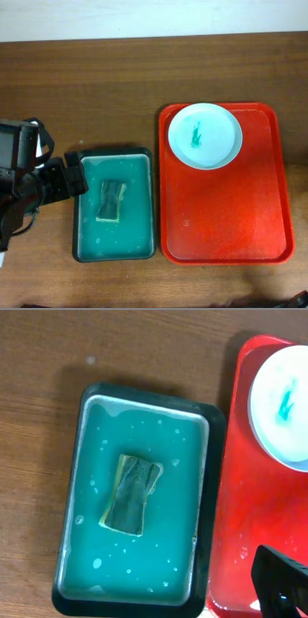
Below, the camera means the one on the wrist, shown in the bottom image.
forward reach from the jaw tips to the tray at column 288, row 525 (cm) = 25.8
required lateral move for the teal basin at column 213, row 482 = right
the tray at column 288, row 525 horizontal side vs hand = right
